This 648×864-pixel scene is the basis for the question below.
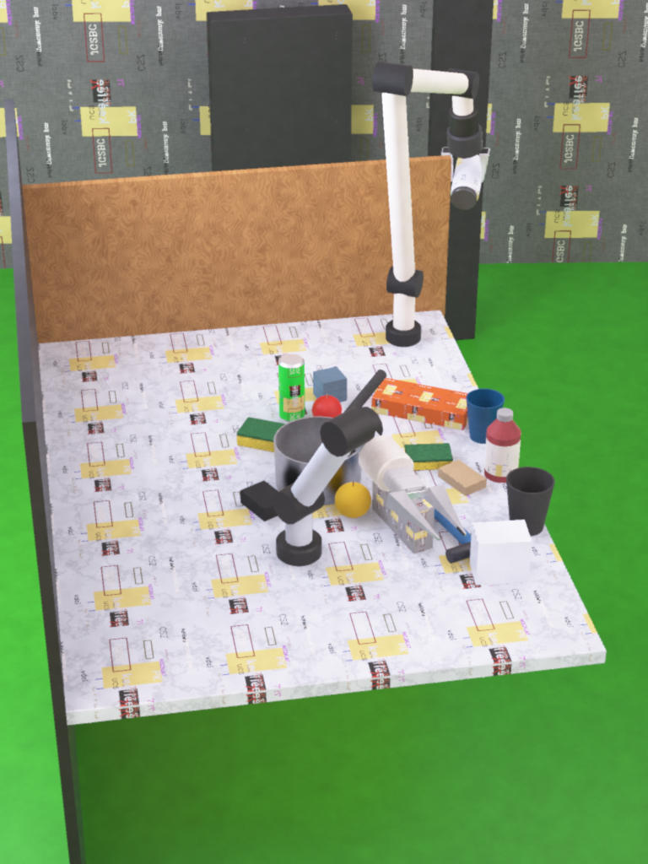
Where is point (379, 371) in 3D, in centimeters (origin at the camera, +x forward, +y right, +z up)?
(346.4, 11.0, 12.0)

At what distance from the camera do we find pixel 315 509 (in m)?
3.091

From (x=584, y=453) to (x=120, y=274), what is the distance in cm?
184.1

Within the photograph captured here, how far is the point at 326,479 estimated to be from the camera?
9.831ft

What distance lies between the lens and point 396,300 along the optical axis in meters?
3.761

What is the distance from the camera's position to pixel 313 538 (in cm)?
313.8

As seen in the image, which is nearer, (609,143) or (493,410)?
(493,410)

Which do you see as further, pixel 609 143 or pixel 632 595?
pixel 609 143

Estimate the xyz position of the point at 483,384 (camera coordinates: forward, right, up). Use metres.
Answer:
(5.417, 0.499, 0.149)

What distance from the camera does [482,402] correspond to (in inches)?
137.21

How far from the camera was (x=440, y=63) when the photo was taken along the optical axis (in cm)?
512.4

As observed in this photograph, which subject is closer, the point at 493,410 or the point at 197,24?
the point at 493,410

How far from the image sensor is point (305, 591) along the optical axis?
10.056ft

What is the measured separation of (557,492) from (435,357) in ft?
4.178

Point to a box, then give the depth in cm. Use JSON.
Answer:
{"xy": [259, 499], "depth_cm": 325.0}

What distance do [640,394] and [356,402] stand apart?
7.124 ft

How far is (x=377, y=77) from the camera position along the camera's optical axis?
3.365 m

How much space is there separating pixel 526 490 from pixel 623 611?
1341 millimetres
